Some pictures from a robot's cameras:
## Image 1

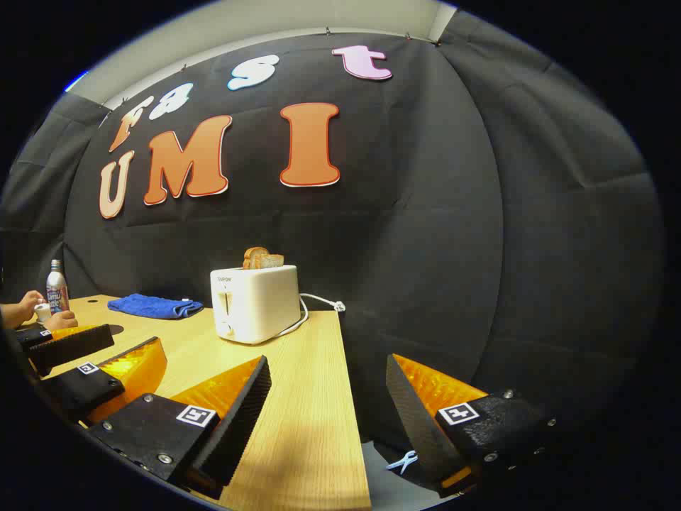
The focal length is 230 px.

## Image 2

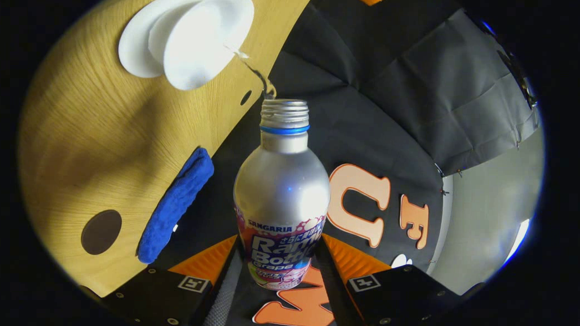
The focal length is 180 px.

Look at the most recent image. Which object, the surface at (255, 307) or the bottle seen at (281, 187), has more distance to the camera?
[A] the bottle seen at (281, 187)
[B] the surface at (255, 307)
B
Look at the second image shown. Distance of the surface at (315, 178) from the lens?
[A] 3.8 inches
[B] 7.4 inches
A
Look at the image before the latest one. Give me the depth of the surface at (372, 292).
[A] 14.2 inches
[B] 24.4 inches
B
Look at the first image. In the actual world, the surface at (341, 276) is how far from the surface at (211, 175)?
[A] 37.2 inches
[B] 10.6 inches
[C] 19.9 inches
C
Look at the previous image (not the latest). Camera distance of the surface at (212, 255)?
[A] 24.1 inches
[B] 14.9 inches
A
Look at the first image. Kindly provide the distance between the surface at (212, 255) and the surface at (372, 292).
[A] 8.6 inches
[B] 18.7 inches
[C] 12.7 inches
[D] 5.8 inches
B
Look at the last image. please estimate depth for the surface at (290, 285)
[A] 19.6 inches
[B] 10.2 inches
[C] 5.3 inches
C
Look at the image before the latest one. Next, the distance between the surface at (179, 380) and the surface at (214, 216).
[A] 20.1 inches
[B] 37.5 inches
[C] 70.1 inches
A
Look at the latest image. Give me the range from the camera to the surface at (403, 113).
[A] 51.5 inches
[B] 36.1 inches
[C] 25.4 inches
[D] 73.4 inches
C
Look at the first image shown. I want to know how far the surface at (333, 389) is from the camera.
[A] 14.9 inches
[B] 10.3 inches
B
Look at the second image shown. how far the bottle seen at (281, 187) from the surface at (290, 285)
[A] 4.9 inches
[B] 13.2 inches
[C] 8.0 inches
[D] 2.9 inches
A
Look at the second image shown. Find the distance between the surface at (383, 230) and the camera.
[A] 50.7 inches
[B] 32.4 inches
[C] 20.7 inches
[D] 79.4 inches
C
